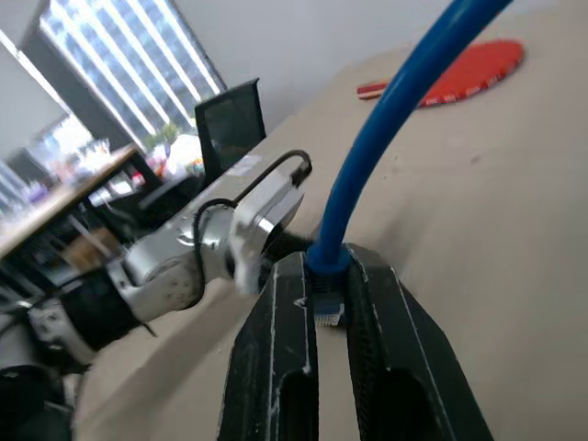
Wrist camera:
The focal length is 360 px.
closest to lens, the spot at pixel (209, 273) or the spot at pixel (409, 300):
The spot at pixel (409, 300).
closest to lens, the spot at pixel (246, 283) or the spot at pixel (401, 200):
The spot at pixel (246, 283).
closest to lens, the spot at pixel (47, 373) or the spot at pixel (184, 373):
The spot at pixel (47, 373).
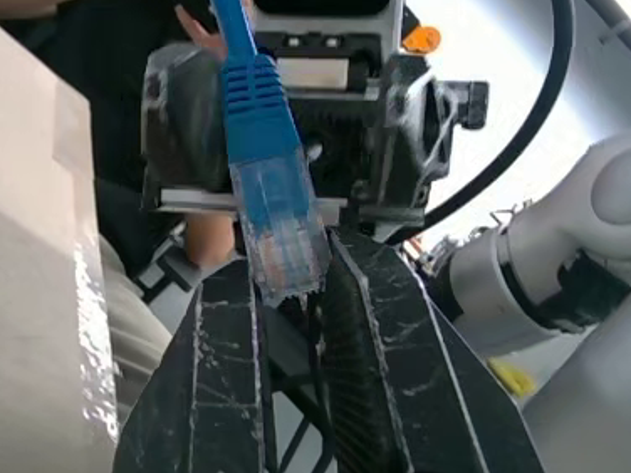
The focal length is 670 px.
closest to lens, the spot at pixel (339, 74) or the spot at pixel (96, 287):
The spot at pixel (339, 74).
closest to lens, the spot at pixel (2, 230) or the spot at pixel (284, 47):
The spot at pixel (284, 47).
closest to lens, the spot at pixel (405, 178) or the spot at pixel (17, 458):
The spot at pixel (405, 178).
